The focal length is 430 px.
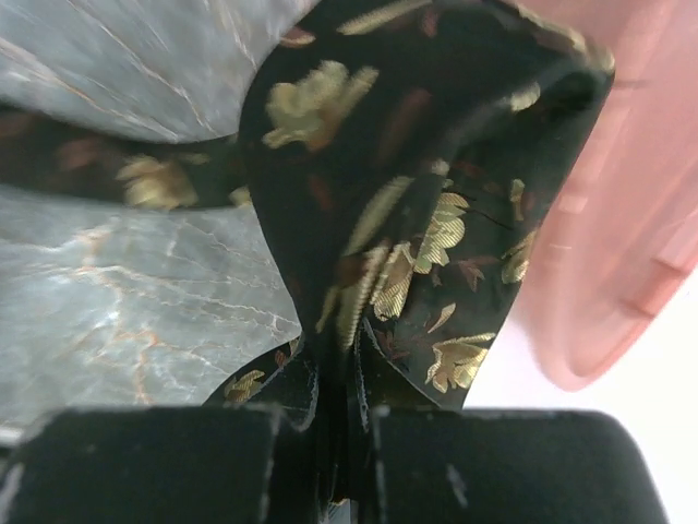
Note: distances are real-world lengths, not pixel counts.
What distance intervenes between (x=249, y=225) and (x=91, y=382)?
0.420 feet

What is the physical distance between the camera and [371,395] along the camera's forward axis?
0.080 m

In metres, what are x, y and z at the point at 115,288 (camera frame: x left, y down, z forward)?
(0.123, 0.014, 0.225)

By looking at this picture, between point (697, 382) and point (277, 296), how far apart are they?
12.19 inches

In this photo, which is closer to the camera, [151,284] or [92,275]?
[92,275]

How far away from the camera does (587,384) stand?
0.324 meters

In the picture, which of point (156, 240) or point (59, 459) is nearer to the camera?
point (59, 459)

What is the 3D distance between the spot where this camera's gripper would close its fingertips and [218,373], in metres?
0.186

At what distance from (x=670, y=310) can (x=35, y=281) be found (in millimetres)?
417

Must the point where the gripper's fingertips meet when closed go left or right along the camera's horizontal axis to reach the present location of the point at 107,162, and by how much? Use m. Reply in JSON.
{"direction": "left", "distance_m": 0.107}

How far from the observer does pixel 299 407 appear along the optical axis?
0.073m

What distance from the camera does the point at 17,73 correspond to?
161 mm

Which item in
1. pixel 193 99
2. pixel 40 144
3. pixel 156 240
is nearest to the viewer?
pixel 40 144

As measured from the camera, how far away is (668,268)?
13.20 inches

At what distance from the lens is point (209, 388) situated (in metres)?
0.303

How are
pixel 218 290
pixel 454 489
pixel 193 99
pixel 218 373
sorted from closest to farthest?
1. pixel 454 489
2. pixel 193 99
3. pixel 218 290
4. pixel 218 373

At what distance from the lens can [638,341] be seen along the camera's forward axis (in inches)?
12.80

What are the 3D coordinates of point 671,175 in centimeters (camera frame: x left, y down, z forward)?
(-28.0, -7.6, 36.5)

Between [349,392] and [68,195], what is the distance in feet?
0.576

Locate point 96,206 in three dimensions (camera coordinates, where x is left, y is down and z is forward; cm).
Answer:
(11.9, -2.7, 20.1)

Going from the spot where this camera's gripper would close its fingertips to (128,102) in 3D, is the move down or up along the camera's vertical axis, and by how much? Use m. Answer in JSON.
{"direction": "up", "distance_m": 0.092}

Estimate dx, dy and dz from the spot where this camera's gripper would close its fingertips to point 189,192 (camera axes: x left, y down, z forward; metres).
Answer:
(0.081, -0.058, 0.075)

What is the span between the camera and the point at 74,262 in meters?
0.206

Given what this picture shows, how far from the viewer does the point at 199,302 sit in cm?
26.2

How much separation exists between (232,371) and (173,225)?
0.128 meters

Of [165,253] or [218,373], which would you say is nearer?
[165,253]

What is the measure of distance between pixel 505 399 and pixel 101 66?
347 millimetres
